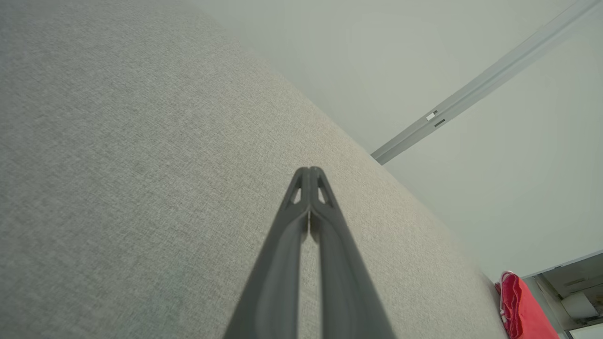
Q1. Point (94, 266): less than 4.8 centimetres from camera? True or false?
A1. false

Q2. Tell me which of the garment at pixel (520, 308) and point (440, 84) sits nearer to the lens.
A2. the garment at pixel (520, 308)

Q3. Compared with point (46, 95), is point (356, 53) farther from the camera? True or false?
A3. true

Q4. So how far away from us is point (261, 175) in this picture (cm)?
A4. around 22.7 centimetres

